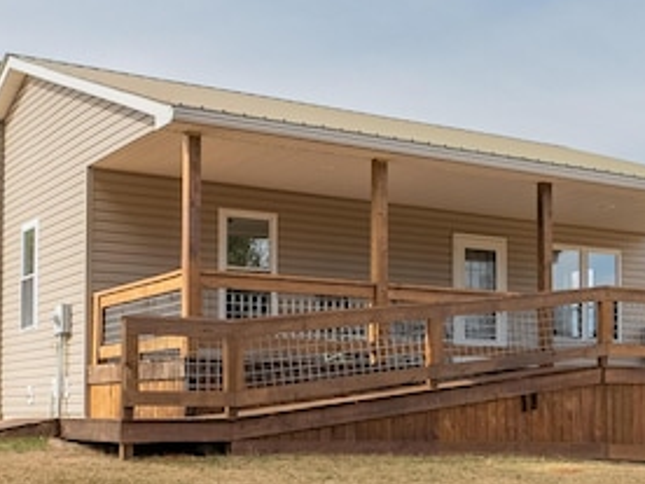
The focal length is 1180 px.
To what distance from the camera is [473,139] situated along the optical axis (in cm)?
1813

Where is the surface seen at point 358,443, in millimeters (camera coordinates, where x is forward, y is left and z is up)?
(11546, -356, -1967)

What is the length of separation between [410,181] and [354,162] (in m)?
1.53

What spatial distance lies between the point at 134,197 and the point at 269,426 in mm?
5314

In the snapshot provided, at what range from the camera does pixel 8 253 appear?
1810 centimetres

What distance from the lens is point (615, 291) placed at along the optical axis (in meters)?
13.8

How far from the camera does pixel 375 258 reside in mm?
13238

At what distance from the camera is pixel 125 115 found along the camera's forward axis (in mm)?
13917

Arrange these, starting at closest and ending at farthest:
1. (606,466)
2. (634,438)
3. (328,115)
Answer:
(606,466) → (634,438) → (328,115)

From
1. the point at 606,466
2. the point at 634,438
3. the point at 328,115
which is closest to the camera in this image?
the point at 606,466

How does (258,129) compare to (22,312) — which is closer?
(258,129)

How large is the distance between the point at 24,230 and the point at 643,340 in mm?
9987

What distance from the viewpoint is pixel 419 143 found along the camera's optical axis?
1371 centimetres

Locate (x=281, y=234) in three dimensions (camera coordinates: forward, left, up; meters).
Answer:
(16.43, 0.56, 0.10)

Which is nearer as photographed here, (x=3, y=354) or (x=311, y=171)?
(x=311, y=171)

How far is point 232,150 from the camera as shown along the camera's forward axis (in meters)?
13.8

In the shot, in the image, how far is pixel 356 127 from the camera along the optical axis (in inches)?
605

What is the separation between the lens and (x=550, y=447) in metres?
12.7

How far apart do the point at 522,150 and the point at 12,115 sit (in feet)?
25.5

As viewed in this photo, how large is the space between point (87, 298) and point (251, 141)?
342 centimetres

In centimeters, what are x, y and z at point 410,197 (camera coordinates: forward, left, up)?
(1712, -127, 64)

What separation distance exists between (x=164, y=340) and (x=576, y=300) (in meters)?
4.72
